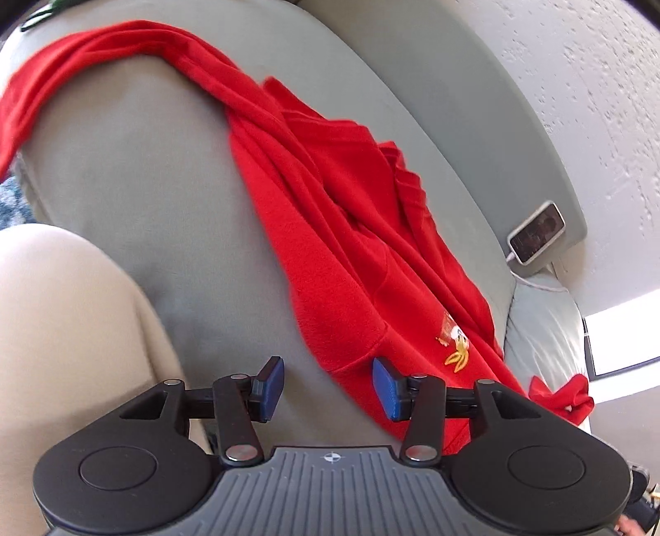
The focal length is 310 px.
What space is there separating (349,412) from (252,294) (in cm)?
9.5

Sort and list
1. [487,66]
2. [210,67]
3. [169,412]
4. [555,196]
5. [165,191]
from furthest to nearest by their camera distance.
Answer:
[555,196]
[487,66]
[210,67]
[165,191]
[169,412]

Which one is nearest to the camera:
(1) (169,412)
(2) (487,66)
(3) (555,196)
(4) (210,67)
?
(1) (169,412)

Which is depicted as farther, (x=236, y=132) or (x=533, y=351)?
(x=533, y=351)

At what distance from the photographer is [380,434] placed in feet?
0.608

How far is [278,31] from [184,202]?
36.9cm

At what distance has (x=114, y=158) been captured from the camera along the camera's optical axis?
5.15 inches

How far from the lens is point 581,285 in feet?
2.345

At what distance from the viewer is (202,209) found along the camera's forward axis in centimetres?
15.8

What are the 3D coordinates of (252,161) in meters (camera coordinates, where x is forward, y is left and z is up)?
(0.177, 0.052, 0.081)

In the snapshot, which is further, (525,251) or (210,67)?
(525,251)

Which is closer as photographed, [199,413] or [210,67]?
[199,413]

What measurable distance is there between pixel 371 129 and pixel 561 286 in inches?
25.17

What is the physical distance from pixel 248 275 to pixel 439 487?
0.473 feet

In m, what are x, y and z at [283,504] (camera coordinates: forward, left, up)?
(0.044, 0.009, -0.038)

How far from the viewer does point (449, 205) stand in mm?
457

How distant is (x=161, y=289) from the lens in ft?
0.453

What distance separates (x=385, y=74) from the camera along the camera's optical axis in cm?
51.6

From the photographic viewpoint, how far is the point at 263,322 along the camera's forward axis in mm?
165

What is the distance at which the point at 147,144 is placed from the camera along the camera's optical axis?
14.2 cm

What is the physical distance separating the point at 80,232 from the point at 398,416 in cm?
17.6

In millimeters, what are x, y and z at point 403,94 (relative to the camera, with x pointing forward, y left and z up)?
(527, -143, 402)

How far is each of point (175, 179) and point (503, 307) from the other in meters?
0.548
